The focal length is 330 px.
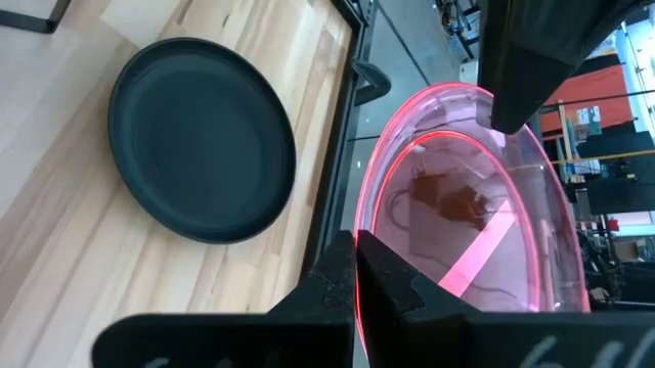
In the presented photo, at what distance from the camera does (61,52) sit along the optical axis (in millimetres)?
248

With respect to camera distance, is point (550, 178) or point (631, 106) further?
point (631, 106)

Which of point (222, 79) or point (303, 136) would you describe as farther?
point (303, 136)

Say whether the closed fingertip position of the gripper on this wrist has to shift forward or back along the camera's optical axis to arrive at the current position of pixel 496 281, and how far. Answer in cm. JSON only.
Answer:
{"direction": "forward", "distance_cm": 5.7}

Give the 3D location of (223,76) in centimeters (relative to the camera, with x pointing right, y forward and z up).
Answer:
(-10.6, 34.4, 11.5)

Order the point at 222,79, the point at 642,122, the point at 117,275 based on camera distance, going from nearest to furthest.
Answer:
1. the point at 117,275
2. the point at 222,79
3. the point at 642,122

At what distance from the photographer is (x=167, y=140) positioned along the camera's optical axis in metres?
0.293

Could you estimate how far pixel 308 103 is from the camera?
0.470 meters

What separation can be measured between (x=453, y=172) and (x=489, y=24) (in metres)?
0.082

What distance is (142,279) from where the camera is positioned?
0.269 metres

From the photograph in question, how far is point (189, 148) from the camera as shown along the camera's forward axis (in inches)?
12.21

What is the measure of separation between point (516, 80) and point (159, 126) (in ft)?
0.890

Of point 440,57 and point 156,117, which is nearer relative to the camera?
point 156,117

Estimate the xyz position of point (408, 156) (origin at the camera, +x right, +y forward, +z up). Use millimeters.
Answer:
(37, 148, 13)

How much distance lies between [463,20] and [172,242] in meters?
4.968

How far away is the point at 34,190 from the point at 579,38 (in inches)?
12.57

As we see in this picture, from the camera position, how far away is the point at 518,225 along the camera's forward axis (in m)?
0.182

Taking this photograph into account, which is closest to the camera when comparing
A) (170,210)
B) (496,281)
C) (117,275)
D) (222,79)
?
(496,281)

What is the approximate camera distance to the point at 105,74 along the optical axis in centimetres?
26.9

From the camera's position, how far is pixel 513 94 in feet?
0.475

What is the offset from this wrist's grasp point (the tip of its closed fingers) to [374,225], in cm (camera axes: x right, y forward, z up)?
(0.9, 2.4, 0.3)

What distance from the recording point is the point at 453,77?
409.8 cm

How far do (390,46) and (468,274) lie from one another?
296.9 cm

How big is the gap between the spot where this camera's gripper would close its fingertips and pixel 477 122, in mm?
97

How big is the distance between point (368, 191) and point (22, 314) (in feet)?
0.789

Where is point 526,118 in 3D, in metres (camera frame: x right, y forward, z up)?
(0.090, 0.148, 0.031)

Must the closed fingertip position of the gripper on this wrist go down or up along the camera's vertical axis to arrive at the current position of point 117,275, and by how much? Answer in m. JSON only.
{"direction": "down", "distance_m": 0.051}
